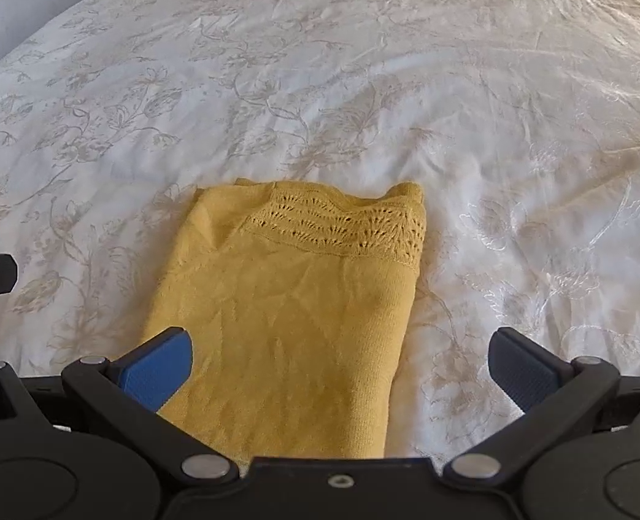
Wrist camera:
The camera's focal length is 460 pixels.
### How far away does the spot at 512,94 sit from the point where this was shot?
0.470 meters

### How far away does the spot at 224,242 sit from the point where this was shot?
0.368 meters

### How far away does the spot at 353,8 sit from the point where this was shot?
0.683 meters

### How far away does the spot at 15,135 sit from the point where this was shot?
0.583 meters

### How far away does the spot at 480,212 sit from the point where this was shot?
0.377 meters

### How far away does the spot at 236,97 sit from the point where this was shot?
0.540 meters

